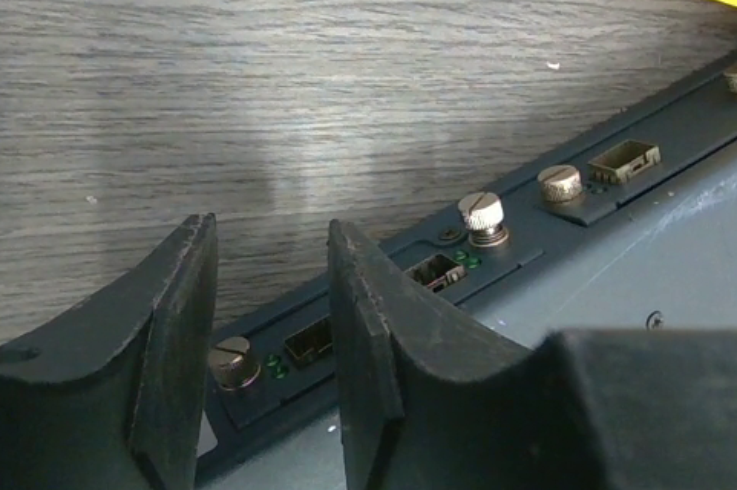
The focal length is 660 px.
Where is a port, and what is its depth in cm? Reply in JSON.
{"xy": [616, 166], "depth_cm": 16.9}
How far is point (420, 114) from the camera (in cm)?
17.6
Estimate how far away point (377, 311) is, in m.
0.087
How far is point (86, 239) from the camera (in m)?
0.152
